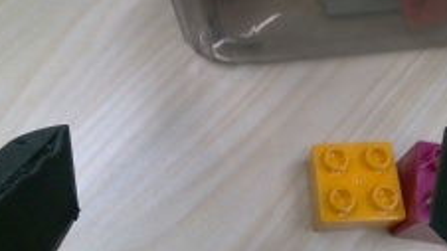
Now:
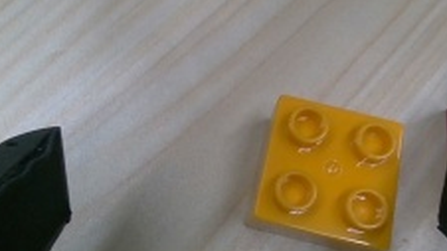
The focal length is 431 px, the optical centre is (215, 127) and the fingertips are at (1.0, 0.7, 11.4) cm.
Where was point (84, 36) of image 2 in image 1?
[150, 125]
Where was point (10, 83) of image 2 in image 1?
[103, 160]
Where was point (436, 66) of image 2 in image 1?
[387, 136]
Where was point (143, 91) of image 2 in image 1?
[190, 161]
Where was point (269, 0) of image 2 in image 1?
[272, 96]
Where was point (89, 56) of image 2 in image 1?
[154, 138]
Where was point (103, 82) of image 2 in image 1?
[165, 155]
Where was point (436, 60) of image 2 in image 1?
[387, 132]
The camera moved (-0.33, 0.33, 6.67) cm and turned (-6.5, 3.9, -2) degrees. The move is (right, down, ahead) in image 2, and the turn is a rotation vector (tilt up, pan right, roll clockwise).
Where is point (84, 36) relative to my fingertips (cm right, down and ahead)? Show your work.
Same point in image 1: (150, 125)
Lens distortion: small
With the camera's turn undone = (150, 125) rotated by (6.5, -3.9, 2) degrees = (120, 73)
Shift in y = 73 - 36 = 37 px
Pixels from centre = 73 - 127 = -54 px
Depth = (focal length * move down - pixels from centre * move ahead) / shift = (431 * 0.33 - (-54) * 6.67) / 37 = (142.23 - (-360.18)) / 37 = 502.41 / 37 = 13.6 cm
Right of the camera = (x - centre x) * depth / focal length = (84 - 215) * 13.6 / 431 = -4.1 cm
Down from the camera = (y - centre y) * depth / focal length = (36 - 127) * 13.6 / 431 = -2.9 cm
Offset = (right, down, depth) - fingertips = (-4.1, -2.9, 13.6) - (1.0, 0.7, 11.4) = (-5.1, -3.6, 2.2) cm
If I closed now, would that point be between the fingertips? no
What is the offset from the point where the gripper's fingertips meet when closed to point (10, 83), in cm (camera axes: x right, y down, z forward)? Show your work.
Same point in image 1: (103, 160)
Lens distortion: small
With the camera's turn undone = (103, 160) rotated by (6.5, -3.9, 2) degrees = (71, 107)
Shift in x = 71 - 10 = 61 px
Pixels from centre = 71 - 215 = -144 px
Depth = (focal length * move right - pixels from centre * move ahead) / shift = (431 * (-0.33) - (-144) * 6.67) / 61 = (-142.23 - (-960.48)) / 61 = 818.25 / 61 = 13.4 cm
Right of the camera = (x - centre x) * depth / focal length = (10 - 215) * 13.4 / 431 = -6.4 cm
Down from the camera = (y - centre y) * depth / focal length = (83 - 127) * 13.4 / 431 = -1.4 cm
Offset = (right, down, depth) - fingertips = (-6.4, -1.4, 13.4) - (1.0, 0.7, 11.4) = (-7.4, -2.1, 2.0) cm
If I closed now, would that point be between the fingertips? no
